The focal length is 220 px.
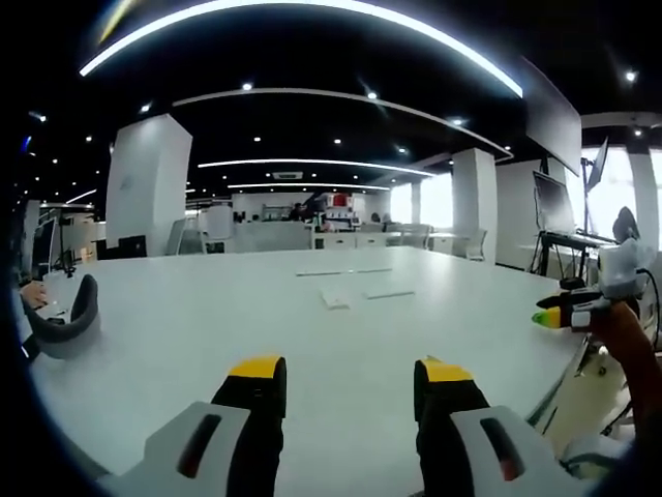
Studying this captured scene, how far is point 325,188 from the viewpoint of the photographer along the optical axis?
5869 millimetres

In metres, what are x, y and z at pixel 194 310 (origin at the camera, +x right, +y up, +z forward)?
(-0.277, -0.101, 0.326)

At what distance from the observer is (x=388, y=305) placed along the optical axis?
38.4 cm

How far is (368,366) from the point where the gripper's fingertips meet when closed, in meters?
0.113

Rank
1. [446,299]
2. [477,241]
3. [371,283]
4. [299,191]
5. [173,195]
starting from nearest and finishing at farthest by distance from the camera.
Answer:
[446,299] → [371,283] → [173,195] → [477,241] → [299,191]

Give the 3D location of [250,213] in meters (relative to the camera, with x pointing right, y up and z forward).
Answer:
(-2.570, 1.118, 5.516)

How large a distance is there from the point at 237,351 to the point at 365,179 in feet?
19.384

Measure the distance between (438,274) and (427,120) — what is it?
12.335 feet

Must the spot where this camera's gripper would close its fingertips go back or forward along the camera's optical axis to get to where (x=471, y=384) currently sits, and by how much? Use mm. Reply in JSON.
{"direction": "back", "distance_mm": 52}

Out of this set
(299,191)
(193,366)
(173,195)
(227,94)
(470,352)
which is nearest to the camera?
(193,366)

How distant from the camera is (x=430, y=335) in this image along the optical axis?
10.47 inches

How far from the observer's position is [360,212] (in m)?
6.023

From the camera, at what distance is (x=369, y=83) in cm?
222.5

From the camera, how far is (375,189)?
5.960 meters

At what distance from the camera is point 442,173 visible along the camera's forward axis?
5.588 meters

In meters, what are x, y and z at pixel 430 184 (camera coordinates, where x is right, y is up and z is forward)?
(2.520, 2.063, 5.894)

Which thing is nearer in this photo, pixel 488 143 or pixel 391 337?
pixel 391 337

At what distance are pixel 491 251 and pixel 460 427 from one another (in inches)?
189.73

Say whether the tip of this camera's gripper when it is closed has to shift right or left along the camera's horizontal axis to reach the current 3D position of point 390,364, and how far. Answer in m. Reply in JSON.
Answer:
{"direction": "right", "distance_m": 0.051}

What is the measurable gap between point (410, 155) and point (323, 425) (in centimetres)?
582.3

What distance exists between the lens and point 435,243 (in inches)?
120.97

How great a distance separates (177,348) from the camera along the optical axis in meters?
0.200

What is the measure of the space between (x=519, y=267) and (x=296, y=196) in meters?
6.229

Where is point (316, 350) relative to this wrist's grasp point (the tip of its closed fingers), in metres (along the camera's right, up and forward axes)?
(-0.032, -0.063, 0.118)

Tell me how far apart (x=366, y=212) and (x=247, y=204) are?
330.7 cm

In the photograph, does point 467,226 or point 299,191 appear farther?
point 299,191

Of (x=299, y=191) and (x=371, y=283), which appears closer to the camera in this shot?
(x=371, y=283)
